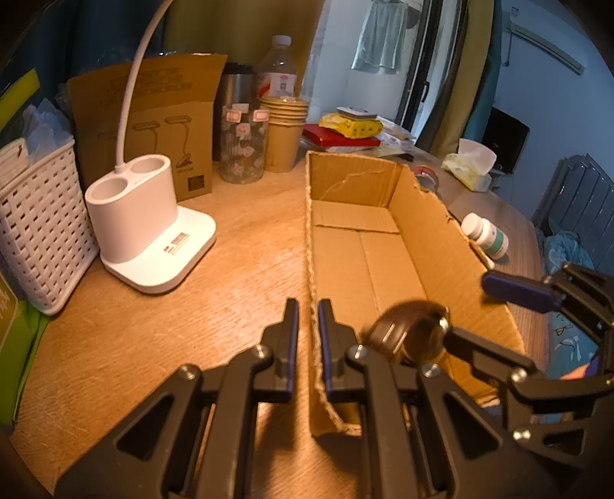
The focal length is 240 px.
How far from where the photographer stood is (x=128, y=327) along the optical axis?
12.8 cm

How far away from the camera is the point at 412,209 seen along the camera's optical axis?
0.235m

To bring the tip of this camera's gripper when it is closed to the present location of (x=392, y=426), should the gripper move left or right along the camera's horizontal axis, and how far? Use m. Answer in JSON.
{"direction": "right", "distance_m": 0.023}

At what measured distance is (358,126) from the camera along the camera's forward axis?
43.0 cm

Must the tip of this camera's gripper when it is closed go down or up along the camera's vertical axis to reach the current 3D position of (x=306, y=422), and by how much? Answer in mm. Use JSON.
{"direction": "down", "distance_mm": 69}

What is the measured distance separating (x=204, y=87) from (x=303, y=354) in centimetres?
25.7

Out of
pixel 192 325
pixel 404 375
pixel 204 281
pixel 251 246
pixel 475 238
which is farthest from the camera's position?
pixel 475 238

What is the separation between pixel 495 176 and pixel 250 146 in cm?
175.1

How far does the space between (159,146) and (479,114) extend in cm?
129.1

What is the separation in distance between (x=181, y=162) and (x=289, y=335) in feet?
0.764

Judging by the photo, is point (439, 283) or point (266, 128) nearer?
point (439, 283)

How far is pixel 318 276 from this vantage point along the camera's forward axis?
20.0 cm

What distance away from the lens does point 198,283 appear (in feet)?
0.570

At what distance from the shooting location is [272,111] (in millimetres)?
280

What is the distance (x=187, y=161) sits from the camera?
23.1 centimetres

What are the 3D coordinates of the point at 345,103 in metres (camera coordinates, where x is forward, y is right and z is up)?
(2.296, 0.452, 1.634)

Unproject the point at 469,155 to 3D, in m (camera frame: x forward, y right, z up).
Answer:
(0.476, 0.433, 0.243)

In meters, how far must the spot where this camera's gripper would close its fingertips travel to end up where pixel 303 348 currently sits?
0.038

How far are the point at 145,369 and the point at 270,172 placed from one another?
1.010ft

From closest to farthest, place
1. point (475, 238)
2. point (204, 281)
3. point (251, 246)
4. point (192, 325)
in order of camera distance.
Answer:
point (192, 325) → point (204, 281) → point (251, 246) → point (475, 238)

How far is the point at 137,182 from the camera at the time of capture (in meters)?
0.144

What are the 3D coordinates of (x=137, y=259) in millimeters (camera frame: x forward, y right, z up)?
(160, -141, -10)

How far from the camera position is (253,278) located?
0.620 feet

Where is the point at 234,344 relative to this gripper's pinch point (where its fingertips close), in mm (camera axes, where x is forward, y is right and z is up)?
(13, -47, -30)

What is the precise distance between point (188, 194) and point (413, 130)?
48.44 inches

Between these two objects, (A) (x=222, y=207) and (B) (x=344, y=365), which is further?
(A) (x=222, y=207)

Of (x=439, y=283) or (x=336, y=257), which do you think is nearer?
(x=439, y=283)
